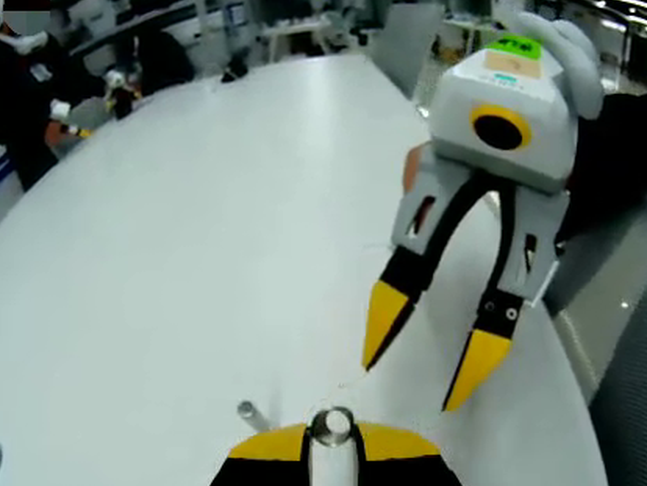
(1) The spot at (x=453, y=303) and the spring at (x=328, y=430): which one is nearer to the camera?
Solution: the spring at (x=328, y=430)
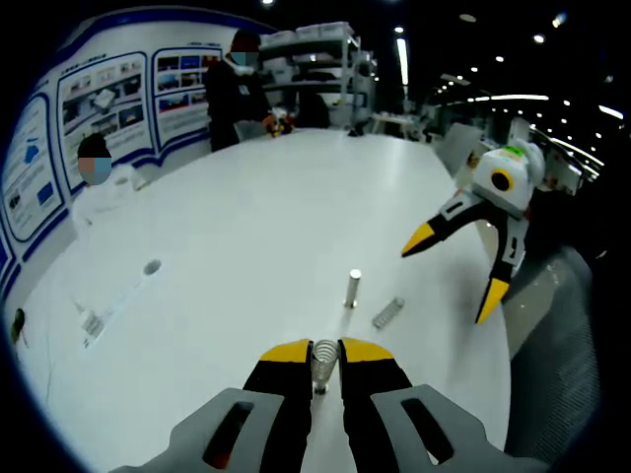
(2) The spring at (x=323, y=362) and the spot at (x=277, y=161): which one is nearer to the camera?
Solution: the spring at (x=323, y=362)
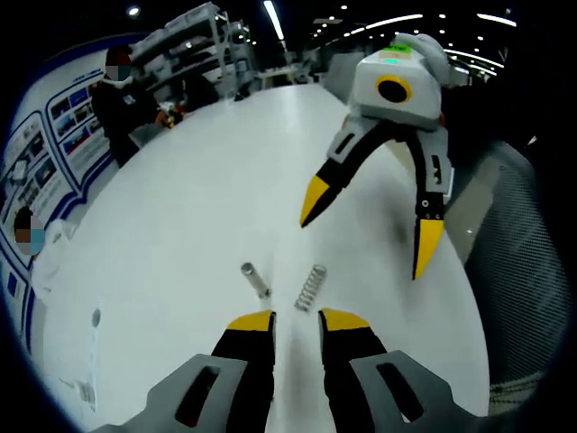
(3) The spot at (x=153, y=185) and the pin at (x=254, y=280): which one is nearer to the camera?
Solution: the pin at (x=254, y=280)
